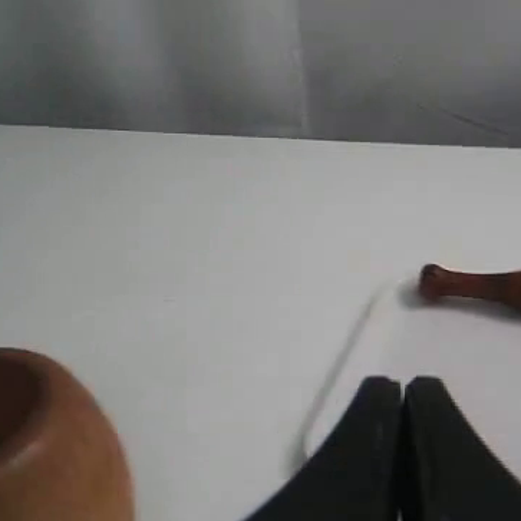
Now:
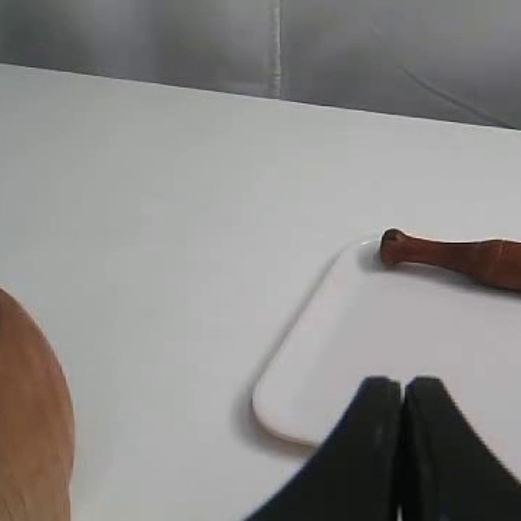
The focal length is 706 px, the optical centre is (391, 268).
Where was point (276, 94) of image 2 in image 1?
[304, 134]
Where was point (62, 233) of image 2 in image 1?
[105, 288]
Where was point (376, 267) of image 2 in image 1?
[417, 303]
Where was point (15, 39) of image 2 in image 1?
[48, 99]
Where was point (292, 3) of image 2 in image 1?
[314, 45]
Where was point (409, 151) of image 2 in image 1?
[440, 182]
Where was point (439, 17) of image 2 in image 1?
[460, 47]
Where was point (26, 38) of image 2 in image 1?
[59, 97]
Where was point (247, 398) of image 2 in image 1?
[297, 446]
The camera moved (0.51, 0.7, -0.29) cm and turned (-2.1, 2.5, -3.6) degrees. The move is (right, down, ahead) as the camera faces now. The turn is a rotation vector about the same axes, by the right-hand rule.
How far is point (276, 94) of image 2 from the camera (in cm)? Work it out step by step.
Match in image 1: (304, 134)
Lens distortion: small
Without the rotation = (304, 134) rotated by (2.1, -2.5, 3.6) degrees = (281, 100)
Parallax in y = 100 - 94 = 6 px, too small to triangulate
Depth by eye ≈ 87.1 cm
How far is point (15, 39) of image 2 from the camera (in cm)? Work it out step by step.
Match in image 1: (48, 99)
Lens distortion: small
Without the rotation = (48, 99) rotated by (2.1, -2.5, 3.6) degrees = (18, 44)
Parallax in y = 44 - 39 = 5 px, too small to triangulate
Depth by eye ≈ 87.4 cm
